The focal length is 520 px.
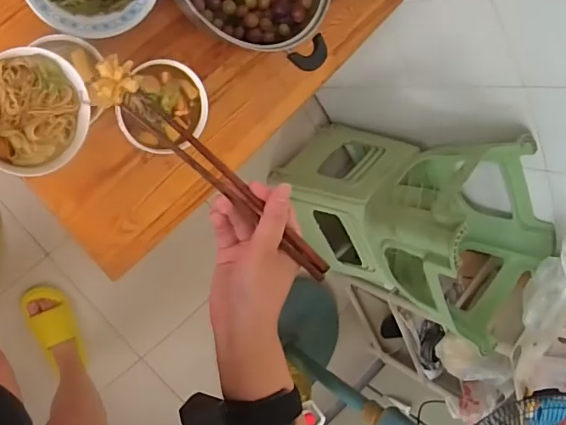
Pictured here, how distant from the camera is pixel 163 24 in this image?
0.68 m

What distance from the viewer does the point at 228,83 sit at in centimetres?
77.5

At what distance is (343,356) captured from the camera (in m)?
1.73

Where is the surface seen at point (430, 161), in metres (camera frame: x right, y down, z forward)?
(0.355, -0.111, 1.189)

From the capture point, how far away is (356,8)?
0.89m

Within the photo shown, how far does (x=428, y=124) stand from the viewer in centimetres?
118.1

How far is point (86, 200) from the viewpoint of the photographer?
700 millimetres

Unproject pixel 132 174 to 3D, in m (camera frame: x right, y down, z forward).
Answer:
(-0.215, -0.054, 0.722)

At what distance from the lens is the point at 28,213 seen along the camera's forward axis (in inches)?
44.73

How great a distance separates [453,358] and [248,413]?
2.886 ft

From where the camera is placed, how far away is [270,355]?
407mm

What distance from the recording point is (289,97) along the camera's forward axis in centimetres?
82.8

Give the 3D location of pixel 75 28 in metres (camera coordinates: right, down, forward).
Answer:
(-0.260, -0.243, 0.611)
